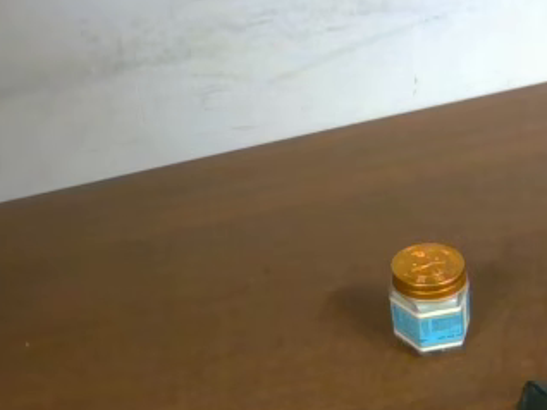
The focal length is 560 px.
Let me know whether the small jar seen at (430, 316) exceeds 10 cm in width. no
